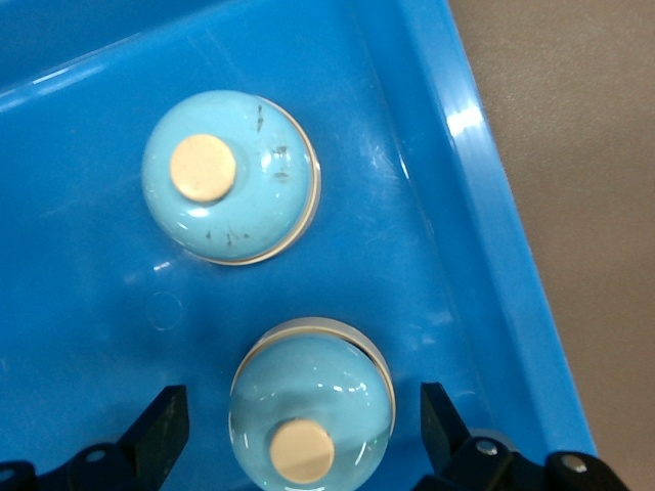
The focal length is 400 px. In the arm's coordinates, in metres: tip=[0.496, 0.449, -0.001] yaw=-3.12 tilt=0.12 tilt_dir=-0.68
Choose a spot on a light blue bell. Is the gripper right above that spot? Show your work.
Light blue bell: pixel (309, 410)
Where the gripper would land: (303, 391)
Error right in the image ≈ 0.007 m
Error up in the image ≈ 0.009 m (measured parallel to the ground, though from here the point appears below the landing spot)
Image right, in the arm's axes = (cos(yaw), sin(yaw)) = (cos(-3.12), sin(-3.12)) = (-1.000, -0.022)
Image up, in the arm's axes = (-sin(yaw), cos(yaw)) = (0.022, -1.000)
Move = error right * image right + error up * image up = 0.007 * (-1.000, -0.022) + 0.009 * (0.022, -1.000) = (-0.007, -0.009) m
Target = tip + move = (0.496, 0.449) + (-0.007, -0.009) = (0.489, 0.440) m
Length of the move = sqrt((-0.007)^2 + (-0.009)^2) = 0.011 m
Lined up (within 0.02 m)? 0.011 < 0.02, so yes
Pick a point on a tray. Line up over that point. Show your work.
Tray: pixel (491, 205)
Where the gripper would land: (303, 391)
Error right in the image ≈ 0.067 m
Error up in the image ≈ 0.074 m
Image right, in the arm's axes = (cos(yaw), sin(yaw)) = (cos(-3.12), sin(-3.12)) = (-1.000, -0.022)
Image up, in the arm's axes = (-sin(yaw), cos(yaw)) = (0.022, -1.000)
Move = error right * image right + error up * image up = 0.067 * (-1.000, -0.022) + 0.074 * (0.022, -1.000) = (-0.065, -0.075) m
Target = tip + move = (0.496, 0.449) + (-0.065, -0.075) = (0.431, 0.374) m
Length of the move = sqrt((-0.065)^2 + (-0.075)^2) = 0.099 m
Lined up already (within 0.02 m)? 0.099 >= 0.02, so no
